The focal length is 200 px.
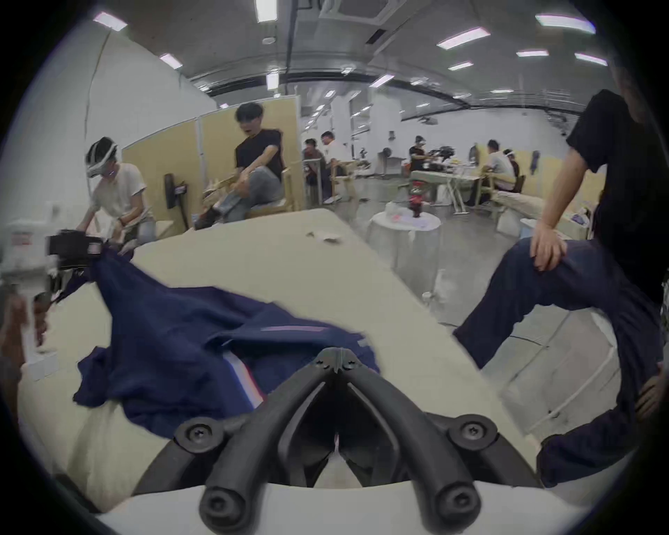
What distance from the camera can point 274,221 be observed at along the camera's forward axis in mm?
857

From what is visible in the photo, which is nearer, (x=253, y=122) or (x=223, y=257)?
(x=223, y=257)

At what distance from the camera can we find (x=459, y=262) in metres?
1.387

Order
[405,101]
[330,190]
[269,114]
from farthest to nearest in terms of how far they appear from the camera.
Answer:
1. [405,101]
2. [330,190]
3. [269,114]

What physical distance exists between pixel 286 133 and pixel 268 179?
762mm

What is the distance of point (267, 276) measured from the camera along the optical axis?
44.9 cm

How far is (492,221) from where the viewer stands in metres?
2.271

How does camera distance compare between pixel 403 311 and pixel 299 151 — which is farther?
pixel 299 151

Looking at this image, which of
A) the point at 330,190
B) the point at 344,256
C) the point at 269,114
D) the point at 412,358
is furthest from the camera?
the point at 330,190

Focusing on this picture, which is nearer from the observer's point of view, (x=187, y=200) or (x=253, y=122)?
(x=253, y=122)

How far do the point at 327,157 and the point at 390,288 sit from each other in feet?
10.145

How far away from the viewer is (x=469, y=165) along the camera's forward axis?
2.169m

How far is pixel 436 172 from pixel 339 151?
1.887 m

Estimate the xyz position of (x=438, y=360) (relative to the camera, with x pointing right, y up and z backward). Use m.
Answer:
(0.147, -0.131, -0.237)

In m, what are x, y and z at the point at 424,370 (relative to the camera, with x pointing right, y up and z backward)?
(0.122, -0.138, -0.227)

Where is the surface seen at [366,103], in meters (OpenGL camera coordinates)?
(1.206, 6.172, -5.700)

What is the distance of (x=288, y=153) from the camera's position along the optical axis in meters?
1.572

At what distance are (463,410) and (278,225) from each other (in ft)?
2.713

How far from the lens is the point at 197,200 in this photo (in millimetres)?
1596

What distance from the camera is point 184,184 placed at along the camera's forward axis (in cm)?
145.6

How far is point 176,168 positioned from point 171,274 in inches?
67.46

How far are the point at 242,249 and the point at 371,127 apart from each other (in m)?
7.791

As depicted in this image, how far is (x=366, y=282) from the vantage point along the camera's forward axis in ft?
1.361
